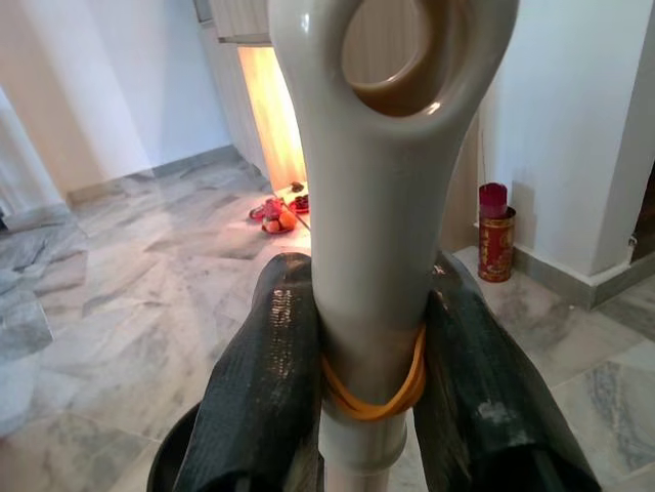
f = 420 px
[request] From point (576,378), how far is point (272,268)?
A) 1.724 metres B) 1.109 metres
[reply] B) 1.109 metres
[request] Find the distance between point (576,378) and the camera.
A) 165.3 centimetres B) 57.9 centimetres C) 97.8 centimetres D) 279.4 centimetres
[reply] C) 97.8 centimetres
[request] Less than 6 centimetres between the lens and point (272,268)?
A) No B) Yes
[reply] A) No
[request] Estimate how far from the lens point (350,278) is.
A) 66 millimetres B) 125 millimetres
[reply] A) 66 millimetres
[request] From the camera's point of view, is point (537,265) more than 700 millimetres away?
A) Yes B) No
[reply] A) Yes
